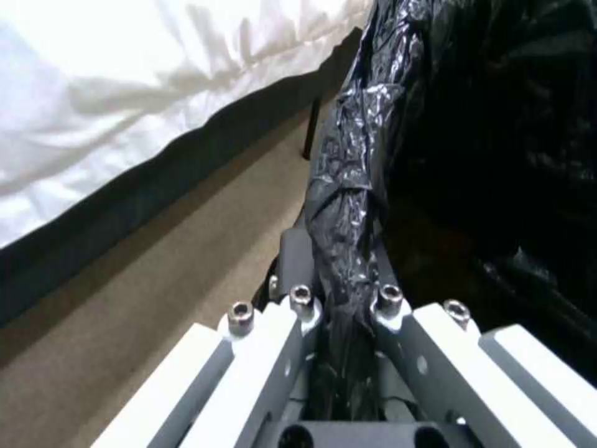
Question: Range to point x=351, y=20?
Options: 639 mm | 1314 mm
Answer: 639 mm

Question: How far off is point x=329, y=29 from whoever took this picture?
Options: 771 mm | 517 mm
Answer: 517 mm

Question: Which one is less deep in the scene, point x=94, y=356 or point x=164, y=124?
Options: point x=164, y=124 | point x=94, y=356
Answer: point x=164, y=124

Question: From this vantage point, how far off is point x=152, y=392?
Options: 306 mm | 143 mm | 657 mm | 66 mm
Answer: 66 mm

